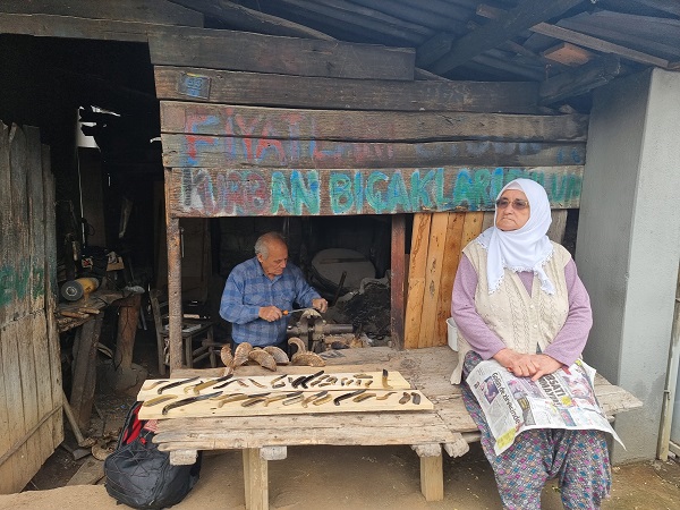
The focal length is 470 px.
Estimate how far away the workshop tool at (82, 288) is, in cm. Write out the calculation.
Edges: (60, 293), (99, 284)
True size across the line of sight ≈ 24.2 cm
Apparent size = √((99 − 60)² + (293 − 284)²) = 40 px
Distance = focal length × true size ÷ apparent size = 470 × 24.2 ÷ 40 = 284.4 cm
